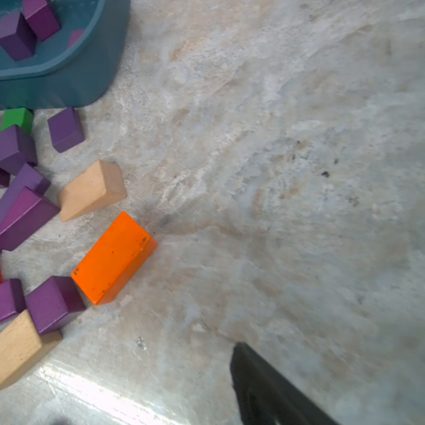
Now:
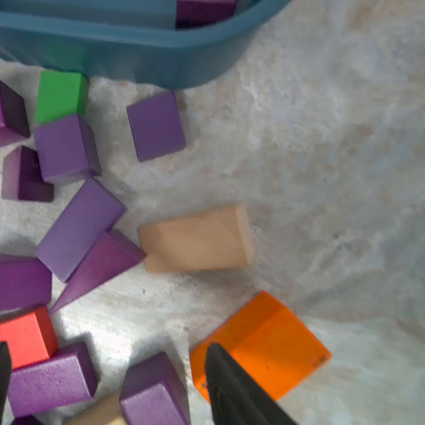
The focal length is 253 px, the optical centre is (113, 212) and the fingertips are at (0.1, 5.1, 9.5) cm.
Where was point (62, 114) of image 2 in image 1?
[9, 126]
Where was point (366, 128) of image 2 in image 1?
[185, 110]
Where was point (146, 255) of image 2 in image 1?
[60, 209]
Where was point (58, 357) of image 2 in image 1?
out of view
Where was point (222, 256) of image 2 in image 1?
[94, 192]
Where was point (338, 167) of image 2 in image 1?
[172, 135]
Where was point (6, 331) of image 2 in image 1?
out of view
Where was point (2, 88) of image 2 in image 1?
out of view
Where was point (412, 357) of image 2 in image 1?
[233, 252]
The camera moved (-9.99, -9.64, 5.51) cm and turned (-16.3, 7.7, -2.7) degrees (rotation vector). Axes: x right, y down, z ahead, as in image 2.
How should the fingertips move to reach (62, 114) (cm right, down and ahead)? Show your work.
Match in image 1: (9, 126)
Lens distortion: small
Without the rotation = (9, 126) rotated by (16.3, -7.7, 2.7) degrees = (-48, 16)
Shift in x = -48 - 62 = -110 px
Pixels from centre = -48 - 113 = -161 px
Depth = (focal length · move right - pixels from centre · move ahead) / shift = (253 · (-9.99) - (-161) · 5.51) / (-110) = (-2527.47 - (-887.11)) / (-110) = -1640.36 / (-110) = 14.9 cm
Right of the camera ≈ -3.0 cm
Down from the camera ≈ -5.4 cm
Offset = (right, down, depth) - fingertips = (-3.0, -5.4, 14.9) - (0.1, 5.1, 9.5) = (-3.1, -10.5, 5.4) cm
Would the fingertips close on that exact spot? no
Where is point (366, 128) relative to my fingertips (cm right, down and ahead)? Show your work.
Match in image 1: (185, 110)
Lens distortion: small
Without the rotation = (185, 110) rotated by (16.3, -7.7, 2.7) degrees = (166, 22)
Shift in x = 166 - 366 = -200 px
Pixels from centre = 166 - 113 = 53 px
Depth = (focal length · move right - pixels from centre · move ahead) / shift = (253 · (-9.99) - 53 · 5.51) / (-200) = (-2527.47 - 292.03) / (-200) = -2819.5 / (-200) = 14.1 cm
Right of the camera ≈ 14.2 cm
Down from the camera ≈ -4.4 cm
Offset = (right, down, depth) - fingertips = (14.2, -4.4, 14.1) - (0.1, 5.1, 9.5) = (14.1, -9.5, 4.6) cm
Would the fingertips close on that exact spot? no
